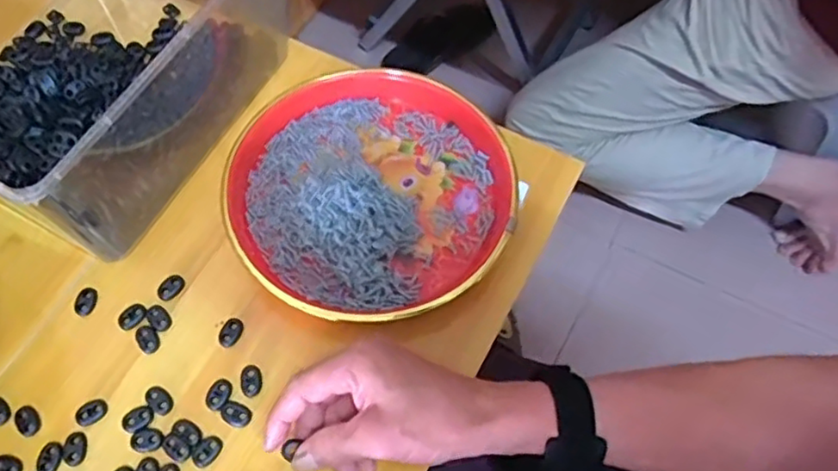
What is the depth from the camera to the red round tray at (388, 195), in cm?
51.7
